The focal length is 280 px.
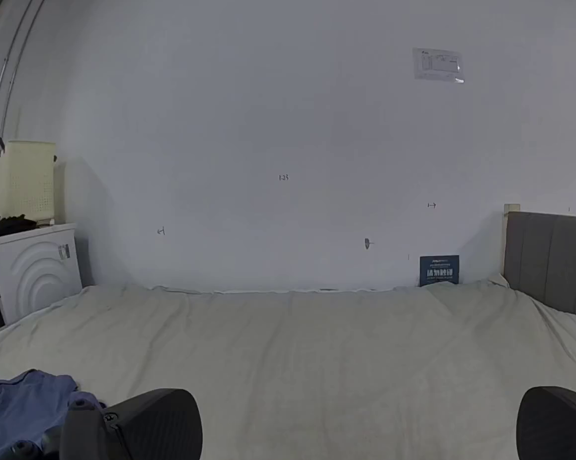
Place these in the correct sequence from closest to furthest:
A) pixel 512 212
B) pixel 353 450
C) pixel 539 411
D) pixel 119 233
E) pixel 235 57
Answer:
pixel 539 411 < pixel 353 450 < pixel 512 212 < pixel 235 57 < pixel 119 233

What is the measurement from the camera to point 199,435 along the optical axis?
3.13 inches

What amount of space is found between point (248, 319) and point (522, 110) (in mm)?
1407

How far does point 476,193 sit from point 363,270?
584 millimetres

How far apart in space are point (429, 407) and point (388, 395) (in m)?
0.075

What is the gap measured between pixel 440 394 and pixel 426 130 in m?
0.996

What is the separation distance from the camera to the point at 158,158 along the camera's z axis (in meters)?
1.299

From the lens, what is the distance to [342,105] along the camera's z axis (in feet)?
3.546

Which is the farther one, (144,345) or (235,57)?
(235,57)

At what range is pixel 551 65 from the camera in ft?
2.636

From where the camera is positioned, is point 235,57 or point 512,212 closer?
point 512,212

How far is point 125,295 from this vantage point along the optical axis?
3.677 ft

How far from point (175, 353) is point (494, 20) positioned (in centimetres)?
181.6

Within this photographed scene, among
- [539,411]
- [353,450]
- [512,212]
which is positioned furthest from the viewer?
[512,212]

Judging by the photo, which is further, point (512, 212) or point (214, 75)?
point (214, 75)

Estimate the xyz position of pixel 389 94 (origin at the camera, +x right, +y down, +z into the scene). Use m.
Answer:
(0.387, -0.574, 1.033)

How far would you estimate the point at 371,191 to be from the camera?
1085 millimetres

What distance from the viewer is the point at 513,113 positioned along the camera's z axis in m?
0.900

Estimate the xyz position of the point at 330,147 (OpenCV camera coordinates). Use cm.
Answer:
(16.2, -33.5, 110.7)

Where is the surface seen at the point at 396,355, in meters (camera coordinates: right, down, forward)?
(0.219, 0.266, 0.521)

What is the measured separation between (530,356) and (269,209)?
3.403 ft

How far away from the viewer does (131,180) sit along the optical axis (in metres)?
1.352

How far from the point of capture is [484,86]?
925 mm
